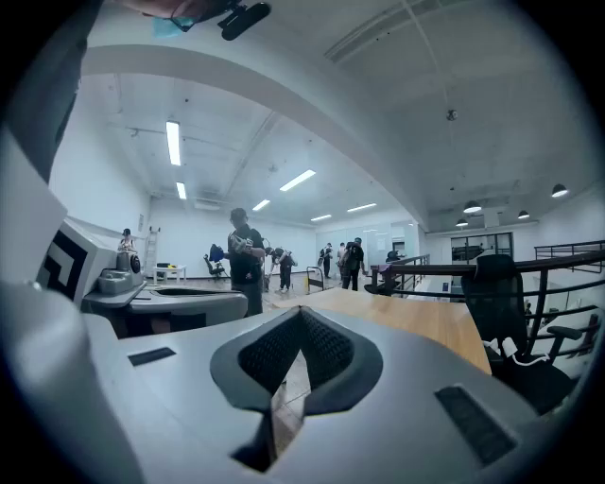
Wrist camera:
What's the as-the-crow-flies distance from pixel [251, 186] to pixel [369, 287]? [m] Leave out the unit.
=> 4.759
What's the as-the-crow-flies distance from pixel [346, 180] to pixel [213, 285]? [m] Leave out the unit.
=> 5.955
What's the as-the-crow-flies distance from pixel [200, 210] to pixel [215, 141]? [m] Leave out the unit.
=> 3.672
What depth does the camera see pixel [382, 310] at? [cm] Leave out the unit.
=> 86.5
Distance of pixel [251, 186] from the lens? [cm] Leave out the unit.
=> 476.3
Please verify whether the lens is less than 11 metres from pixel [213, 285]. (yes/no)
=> yes
